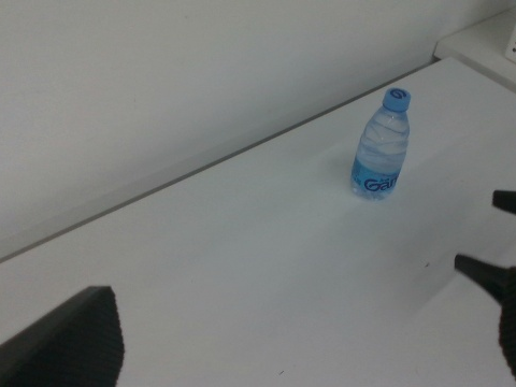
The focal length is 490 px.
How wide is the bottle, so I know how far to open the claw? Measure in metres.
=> 0.058 meters
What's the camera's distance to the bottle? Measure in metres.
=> 0.620 meters
